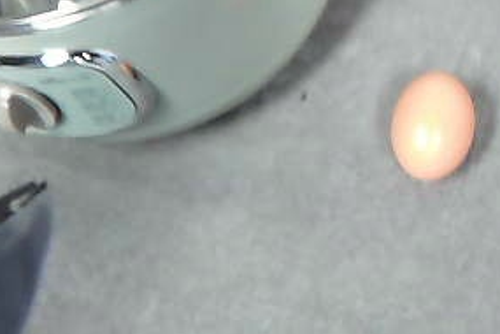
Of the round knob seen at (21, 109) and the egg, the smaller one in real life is the round knob.
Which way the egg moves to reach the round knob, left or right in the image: left.
